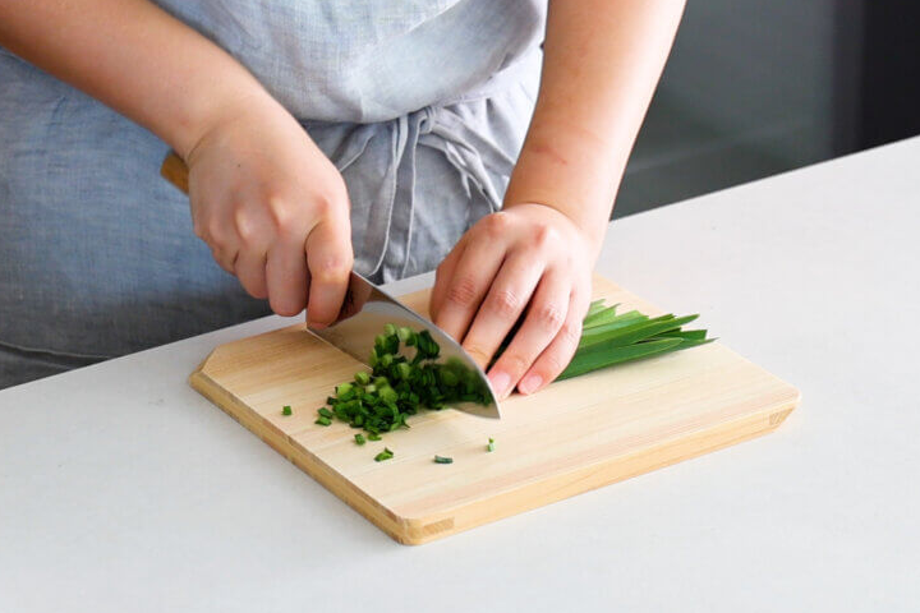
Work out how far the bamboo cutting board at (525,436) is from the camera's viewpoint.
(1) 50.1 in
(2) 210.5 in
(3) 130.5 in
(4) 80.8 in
1
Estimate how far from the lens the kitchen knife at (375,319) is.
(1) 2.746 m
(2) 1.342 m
2
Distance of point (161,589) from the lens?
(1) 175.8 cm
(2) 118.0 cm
2
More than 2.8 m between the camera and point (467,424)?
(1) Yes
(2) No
2
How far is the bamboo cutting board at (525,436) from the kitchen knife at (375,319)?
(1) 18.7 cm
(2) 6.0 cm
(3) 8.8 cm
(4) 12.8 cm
4
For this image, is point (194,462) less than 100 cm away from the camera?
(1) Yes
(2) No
2
